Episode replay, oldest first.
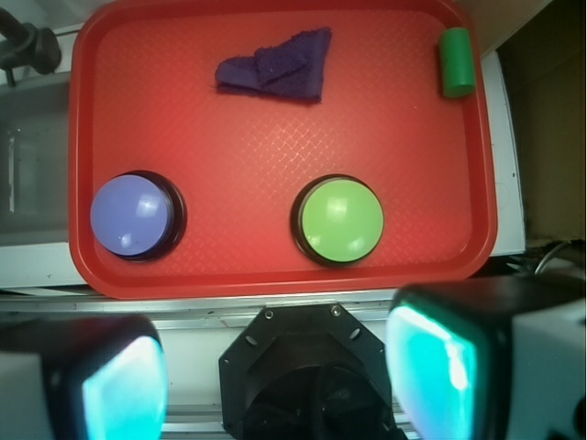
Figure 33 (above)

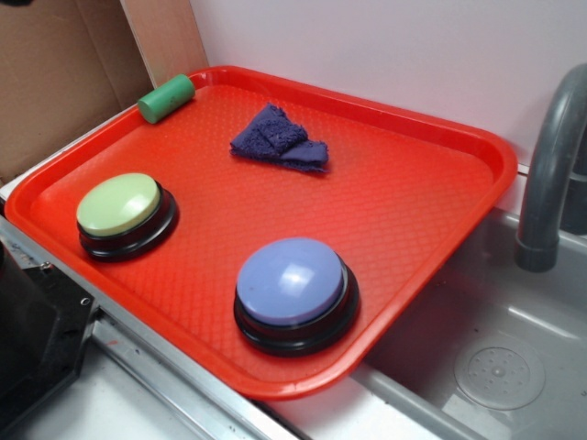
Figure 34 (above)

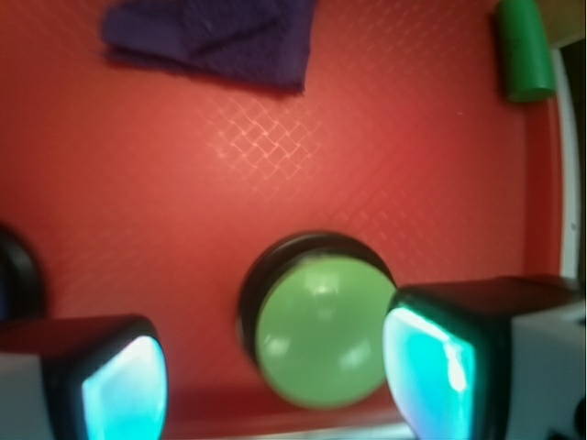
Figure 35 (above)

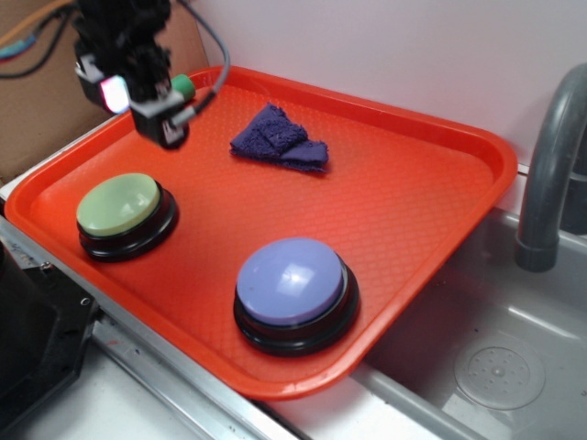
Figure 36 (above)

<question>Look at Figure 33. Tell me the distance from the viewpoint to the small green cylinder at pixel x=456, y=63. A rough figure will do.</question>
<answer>283 mm</answer>
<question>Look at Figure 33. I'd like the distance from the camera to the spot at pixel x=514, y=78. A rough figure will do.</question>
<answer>308 mm</answer>
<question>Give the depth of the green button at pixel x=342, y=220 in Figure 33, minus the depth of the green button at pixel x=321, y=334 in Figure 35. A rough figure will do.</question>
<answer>126 mm</answer>
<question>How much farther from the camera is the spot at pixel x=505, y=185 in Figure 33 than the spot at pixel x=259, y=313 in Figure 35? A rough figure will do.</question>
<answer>169 mm</answer>
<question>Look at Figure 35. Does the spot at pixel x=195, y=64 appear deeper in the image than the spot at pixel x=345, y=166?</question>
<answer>no</answer>
